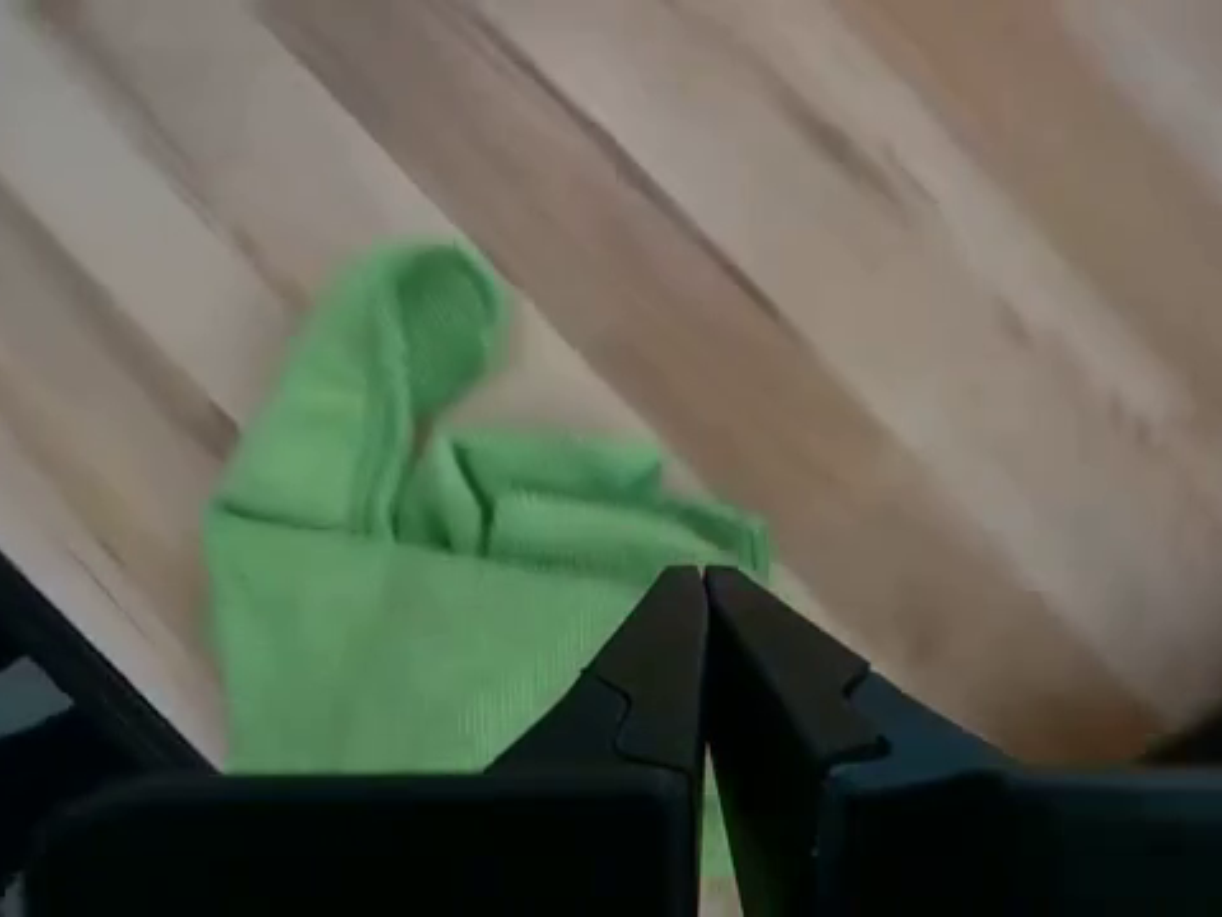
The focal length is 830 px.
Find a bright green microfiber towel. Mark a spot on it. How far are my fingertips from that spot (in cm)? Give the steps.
Where the fingertips would meet: at (709, 603), depth ≈ 10.9 cm
Bright green microfiber towel: at (431, 571), depth ≈ 20.6 cm
Ahead = object depth - fingertip depth = 20.6 - 10.9 = 9.7 cm
Right of the fingertips ≈ -6.0 cm
Down from the fingertips ≈ 0.9 cm
Distance = √(ahead² + right² + down²) = √(9.7² + (-6.0)² + 0.9²) = 11.4 cm
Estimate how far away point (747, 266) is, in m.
0.208
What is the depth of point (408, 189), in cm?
22.0
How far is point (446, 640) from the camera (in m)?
0.202
